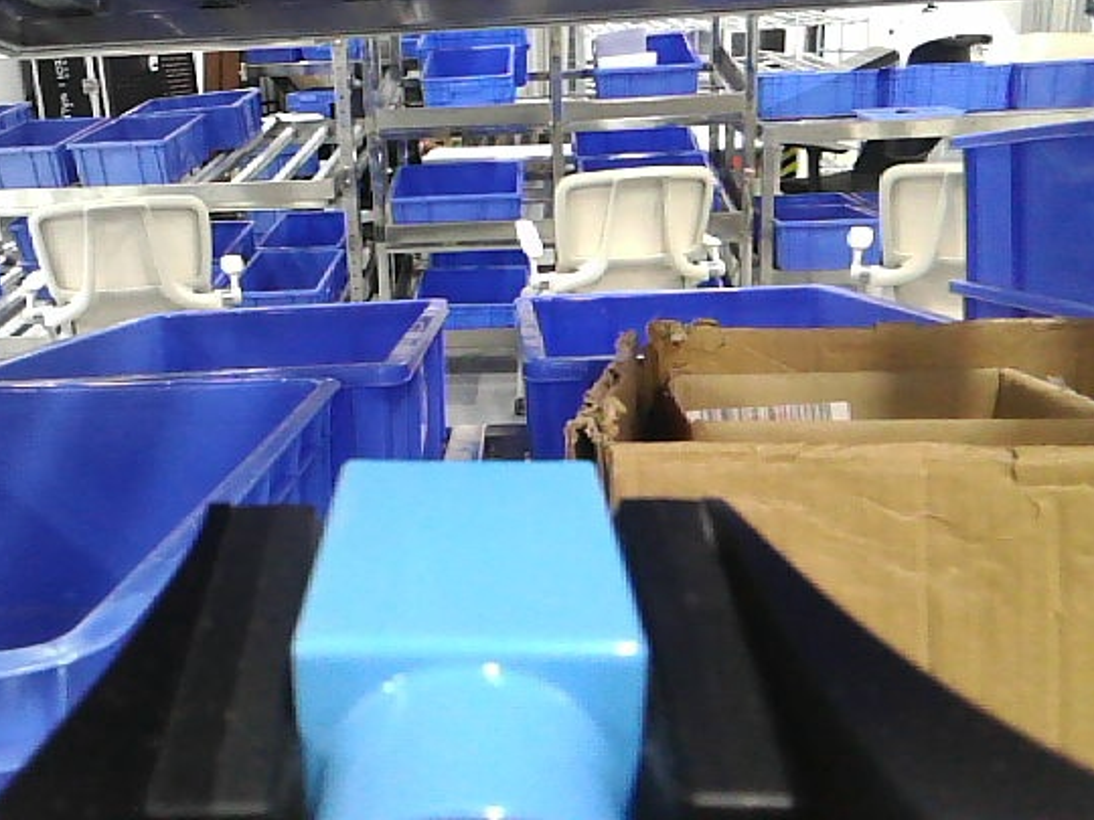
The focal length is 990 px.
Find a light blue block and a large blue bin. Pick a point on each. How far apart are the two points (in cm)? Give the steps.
Light blue block: pixel (469, 646), depth ≈ 8.6 cm
Large blue bin: pixel (369, 424), depth ≈ 67.3 cm
Difference across the image ≈ 8.3 cm
Depth difference = 67.3 - 8.6 = 58.7 cm
Total distance = √(difference across the image² + depth difference²) = √(8.3² + 58.7²) = 59.3 cm
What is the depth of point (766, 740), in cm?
8.1
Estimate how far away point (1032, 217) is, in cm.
81.3
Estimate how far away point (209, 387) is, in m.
0.666
